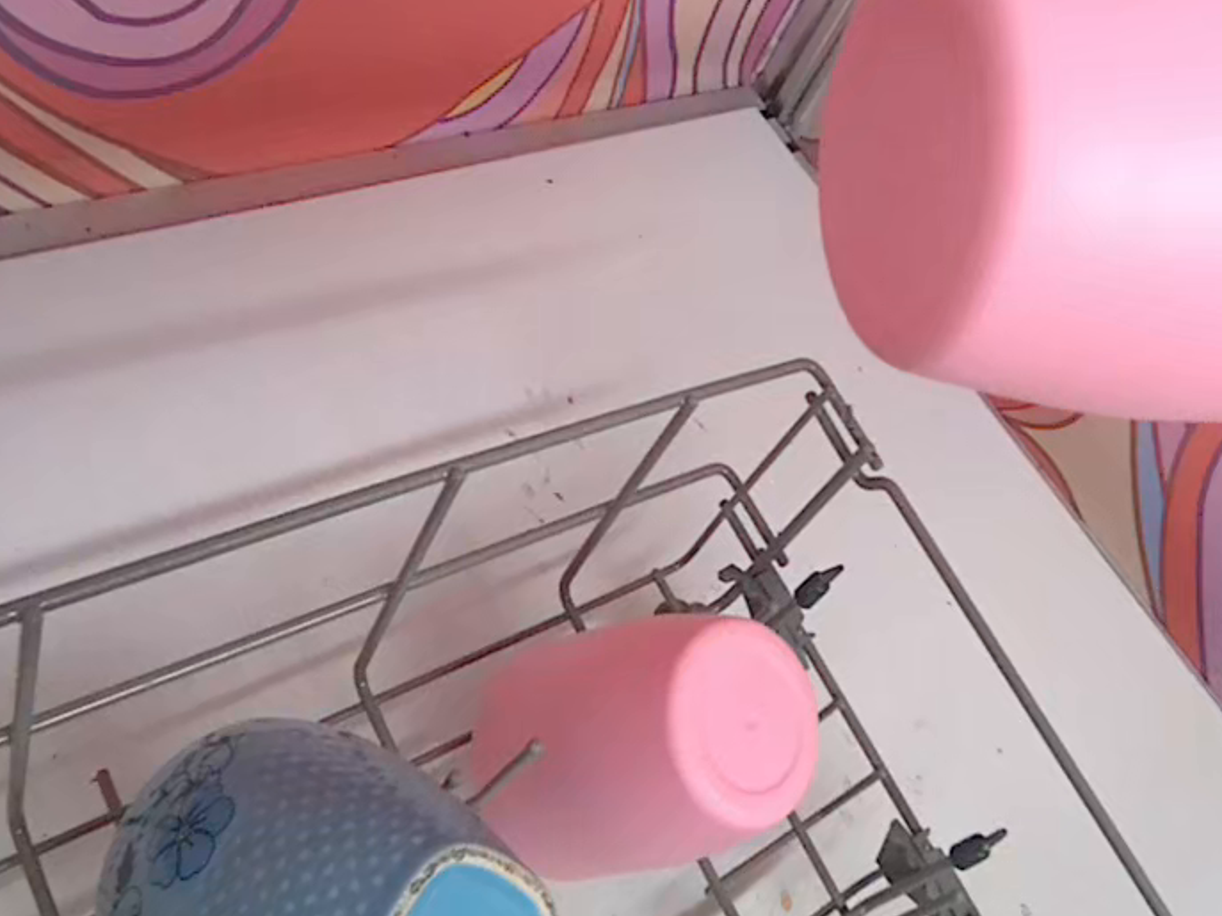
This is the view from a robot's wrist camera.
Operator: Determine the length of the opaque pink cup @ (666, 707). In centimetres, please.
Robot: around 10.0 cm
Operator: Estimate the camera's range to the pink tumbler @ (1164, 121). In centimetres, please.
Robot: 15.6 cm.
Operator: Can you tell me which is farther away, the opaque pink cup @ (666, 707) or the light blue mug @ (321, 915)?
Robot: The opaque pink cup is more distant.
